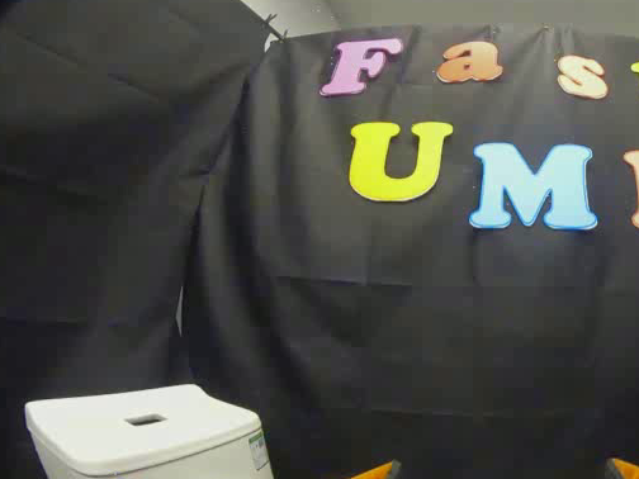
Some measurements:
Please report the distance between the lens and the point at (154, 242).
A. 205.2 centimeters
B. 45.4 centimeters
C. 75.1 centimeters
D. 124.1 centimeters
D. 124.1 centimeters
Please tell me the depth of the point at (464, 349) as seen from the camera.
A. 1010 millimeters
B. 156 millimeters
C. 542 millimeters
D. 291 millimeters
A. 1010 millimeters
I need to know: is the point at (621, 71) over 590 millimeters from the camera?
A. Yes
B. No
A. Yes
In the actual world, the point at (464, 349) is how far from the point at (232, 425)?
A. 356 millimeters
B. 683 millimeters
B. 683 millimeters
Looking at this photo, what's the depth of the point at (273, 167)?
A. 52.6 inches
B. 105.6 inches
A. 52.6 inches
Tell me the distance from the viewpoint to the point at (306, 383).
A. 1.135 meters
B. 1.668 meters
A. 1.135 meters
